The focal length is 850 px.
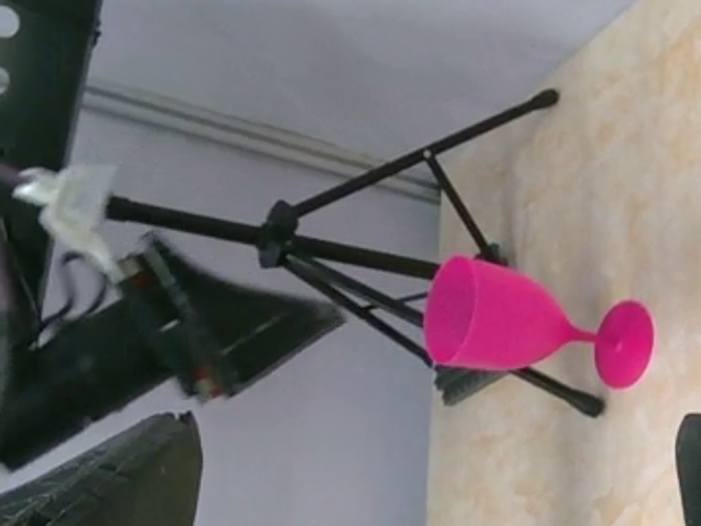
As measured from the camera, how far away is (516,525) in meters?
0.775

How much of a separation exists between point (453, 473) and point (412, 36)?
46.1 centimetres

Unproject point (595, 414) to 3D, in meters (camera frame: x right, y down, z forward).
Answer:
(0.207, 0.128, 0.692)

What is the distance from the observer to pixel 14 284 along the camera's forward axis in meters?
0.493

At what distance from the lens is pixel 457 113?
0.996m

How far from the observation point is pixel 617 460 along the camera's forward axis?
0.663 metres

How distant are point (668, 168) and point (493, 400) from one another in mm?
307

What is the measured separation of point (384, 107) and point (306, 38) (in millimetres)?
141

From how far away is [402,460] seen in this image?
101.7 centimetres

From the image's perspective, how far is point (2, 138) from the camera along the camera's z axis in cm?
68.4

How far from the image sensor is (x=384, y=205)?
112.6 centimetres

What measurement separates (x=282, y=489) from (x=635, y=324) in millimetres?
460

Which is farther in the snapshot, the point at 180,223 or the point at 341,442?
the point at 341,442

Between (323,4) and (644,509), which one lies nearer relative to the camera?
(644,509)

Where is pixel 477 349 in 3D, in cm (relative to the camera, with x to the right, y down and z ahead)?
(9.3, 6.3, 60.6)

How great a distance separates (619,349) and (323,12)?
0.437 metres

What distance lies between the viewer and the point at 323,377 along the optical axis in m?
1.013

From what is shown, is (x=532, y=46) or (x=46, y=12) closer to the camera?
(x=46, y=12)

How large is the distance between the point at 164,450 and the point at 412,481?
0.917m

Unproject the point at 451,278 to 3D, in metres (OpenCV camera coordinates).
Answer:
(0.080, 0.013, 0.651)

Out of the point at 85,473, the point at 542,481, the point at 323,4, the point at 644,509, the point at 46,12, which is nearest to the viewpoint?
the point at 85,473

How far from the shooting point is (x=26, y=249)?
0.515 meters

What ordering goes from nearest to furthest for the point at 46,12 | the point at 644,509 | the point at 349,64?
the point at 644,509 → the point at 46,12 → the point at 349,64
